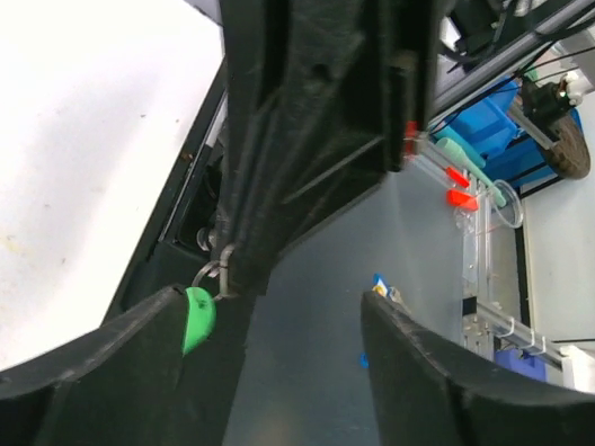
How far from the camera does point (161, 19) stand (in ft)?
1.977

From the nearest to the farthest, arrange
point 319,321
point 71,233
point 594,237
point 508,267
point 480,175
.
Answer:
point 71,233 → point 319,321 → point 480,175 → point 594,237 → point 508,267

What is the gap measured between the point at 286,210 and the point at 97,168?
0.381 m

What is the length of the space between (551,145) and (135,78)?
4.026 ft

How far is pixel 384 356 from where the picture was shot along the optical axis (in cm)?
11.1

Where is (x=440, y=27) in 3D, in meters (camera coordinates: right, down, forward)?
(0.048, -0.065, 0.152)

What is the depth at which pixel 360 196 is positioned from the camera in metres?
0.183

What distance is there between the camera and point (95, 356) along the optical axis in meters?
0.087

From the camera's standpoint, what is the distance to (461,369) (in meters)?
0.080

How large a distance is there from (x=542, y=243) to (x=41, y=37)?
2.480 meters

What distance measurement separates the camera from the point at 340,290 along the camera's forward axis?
610 mm

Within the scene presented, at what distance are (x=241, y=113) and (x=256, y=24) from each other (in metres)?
0.028

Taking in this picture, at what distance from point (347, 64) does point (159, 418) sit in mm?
120

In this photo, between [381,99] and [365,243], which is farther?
[365,243]

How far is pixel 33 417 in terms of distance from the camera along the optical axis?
0.061m

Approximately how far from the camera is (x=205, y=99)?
0.596 m

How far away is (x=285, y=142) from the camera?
14.5cm

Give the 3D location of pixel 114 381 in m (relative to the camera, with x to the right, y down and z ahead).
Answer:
(-0.038, 0.033, 0.089)

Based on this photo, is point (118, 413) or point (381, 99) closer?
point (118, 413)

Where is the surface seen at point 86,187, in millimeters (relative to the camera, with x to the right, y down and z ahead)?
(-221, -37, 458)

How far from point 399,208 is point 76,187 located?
50.2cm

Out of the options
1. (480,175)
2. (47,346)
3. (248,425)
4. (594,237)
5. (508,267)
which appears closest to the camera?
(47,346)

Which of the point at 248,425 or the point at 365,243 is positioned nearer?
the point at 248,425
